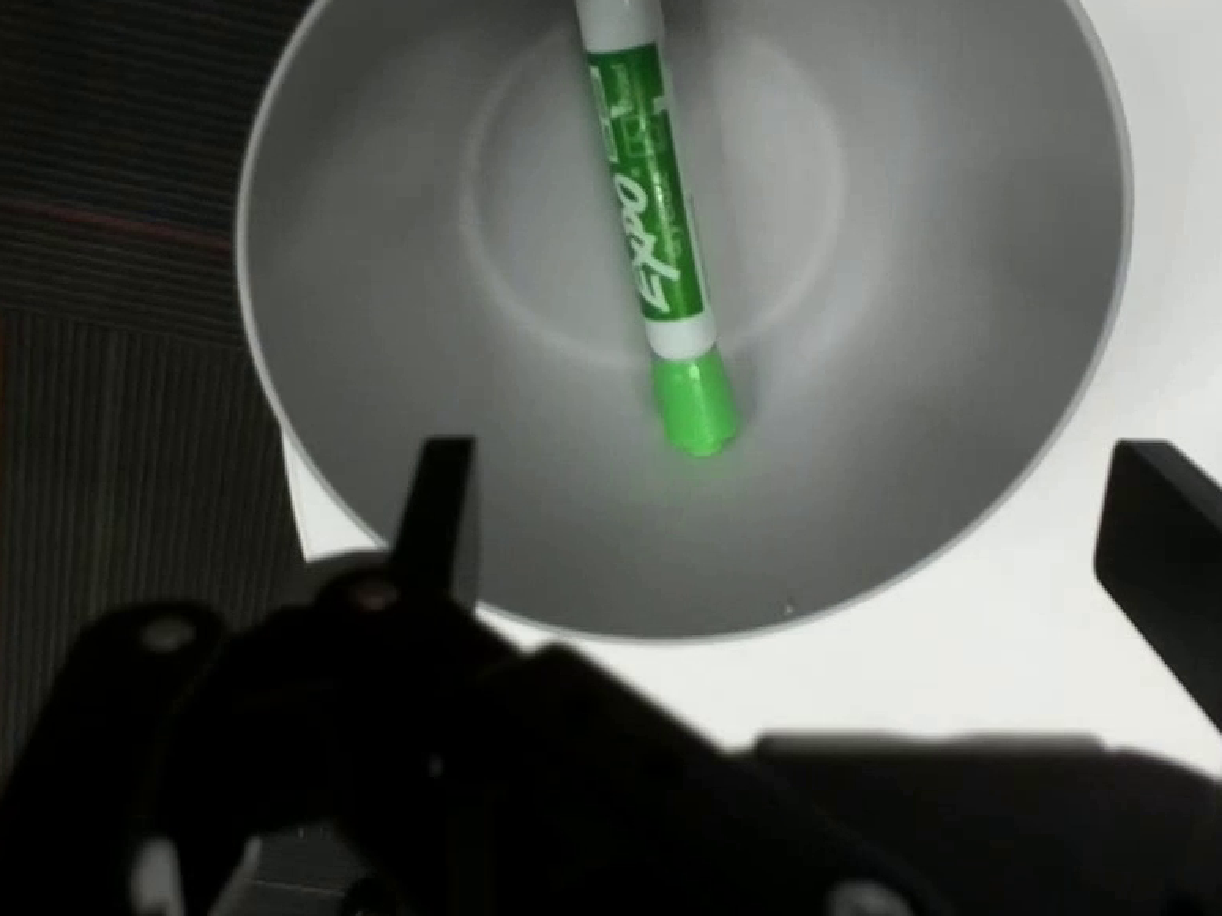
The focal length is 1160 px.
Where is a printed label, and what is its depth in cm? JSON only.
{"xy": [626, 74], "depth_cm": 24.8}
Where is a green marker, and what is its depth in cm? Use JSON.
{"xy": [618, 11], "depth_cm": 24.3}
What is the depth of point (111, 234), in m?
1.03
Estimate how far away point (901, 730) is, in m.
0.35
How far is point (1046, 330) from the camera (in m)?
0.24
